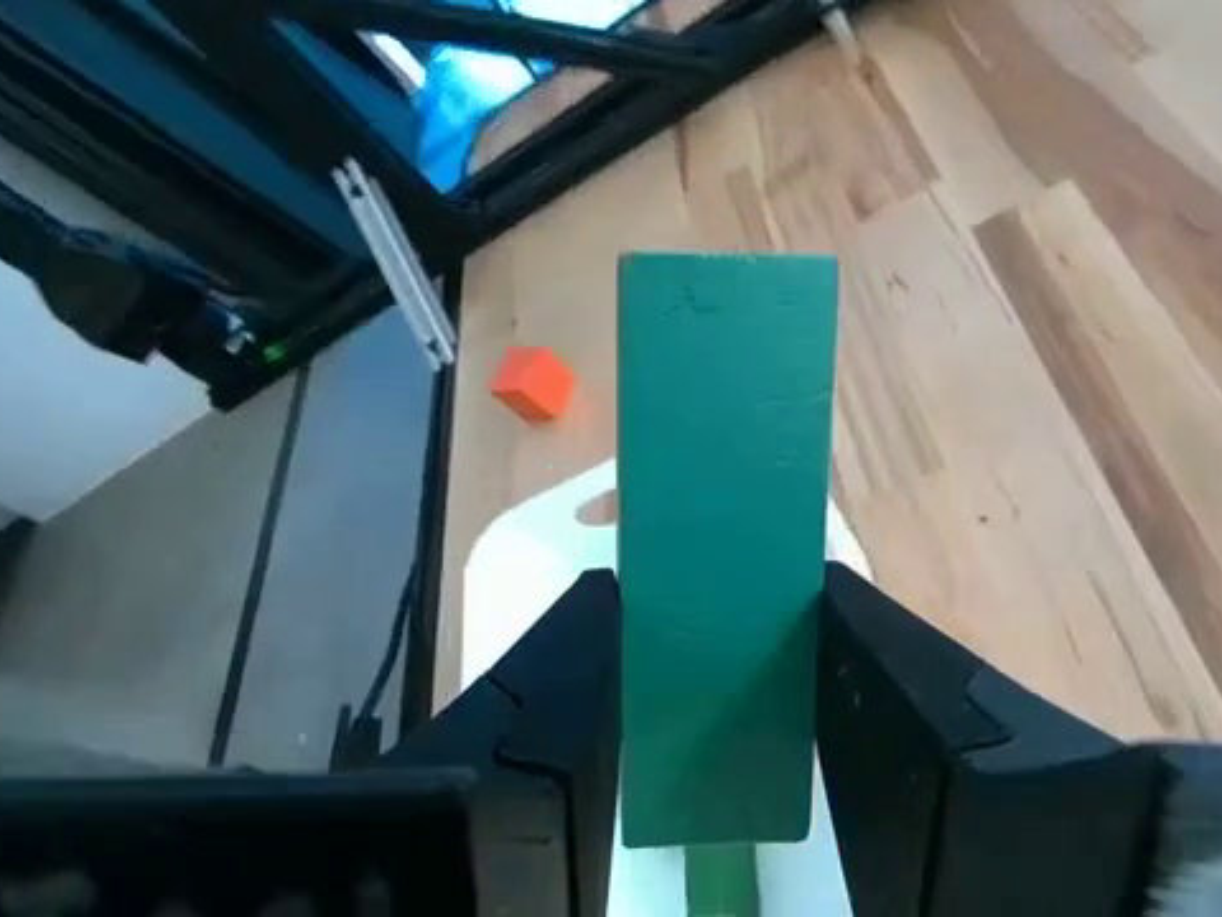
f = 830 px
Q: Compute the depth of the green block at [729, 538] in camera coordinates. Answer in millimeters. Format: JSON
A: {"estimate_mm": 96}
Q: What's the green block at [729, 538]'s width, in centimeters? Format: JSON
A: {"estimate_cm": 2.4}
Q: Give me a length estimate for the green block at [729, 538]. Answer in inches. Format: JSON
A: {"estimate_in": 2.8}
